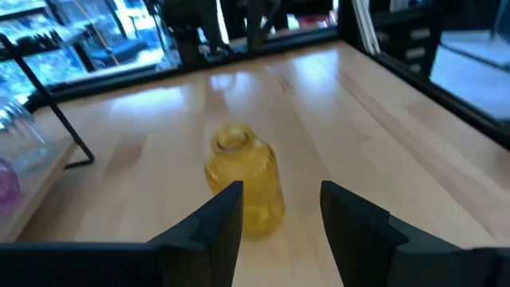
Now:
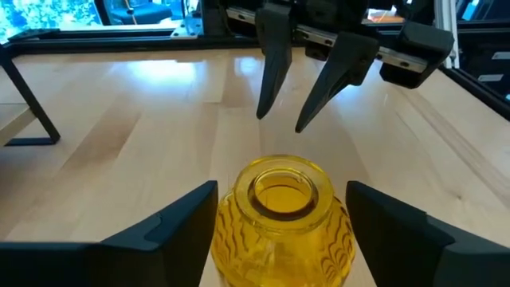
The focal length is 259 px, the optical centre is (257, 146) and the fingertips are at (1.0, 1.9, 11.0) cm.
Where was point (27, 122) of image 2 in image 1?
[73, 150]
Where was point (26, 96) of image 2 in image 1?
[70, 131]
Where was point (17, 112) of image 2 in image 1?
[67, 142]
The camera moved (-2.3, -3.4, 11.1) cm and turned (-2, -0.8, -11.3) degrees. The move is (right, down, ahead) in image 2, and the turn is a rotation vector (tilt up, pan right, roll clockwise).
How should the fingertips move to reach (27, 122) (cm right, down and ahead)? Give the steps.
Match in image 1: (73, 150)
Lens distortion: small
Without the rotation = (73, 150) rotated by (2, 0.8, 11.3) degrees = (82, 105)
Parallax in x = 82 - 27 = 55 px
Pixels from centre = 82 - 257 = -175 px
Depth = (focal length × move right - pixels from centre × move ahead) / parallax = (259 × (-2.3) - (-175) × 11.1) / 55 = (-595.7 - (-1942.5)) / 55 = 1346.8 / 55 = 24.5 cm
Right of the camera ≈ -22.1 cm
Down from the camera ≈ -2.3 cm
Offset = (right, down, depth) - fingertips = (-22.1, -2.3, 24.5) - (1.0, 1.9, 11.0) = (-23.1, -4.2, 13.5) cm
Would the fingertips close on that exact spot? no
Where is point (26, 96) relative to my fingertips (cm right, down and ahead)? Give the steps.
Match in image 1: (70, 131)
Lens distortion: small
Without the rotation = (70, 131) rotated by (2, 0.8, 11.3) degrees = (82, 86)
Parallax in x = 82 - 26 = 56 px
Pixels from centre = 82 - 257 = -175 px
Depth = (focal length × move right - pixels from centre × move ahead) / parallax = (259 × (-2.3) - (-175) × 11.1) / 56 = (-595.7 - (-1942.5)) / 56 = 1346.8 / 56 = 24.1 cm
Right of the camera ≈ -21.8 cm
Down from the camera ≈ -4.6 cm
Offset = (right, down, depth) - fingertips = (-21.8, -4.6, 24.1) - (1.0, 1.9, 11.0) = (-22.8, -6.5, 13.1) cm
Would the fingertips close on that exact spot? no
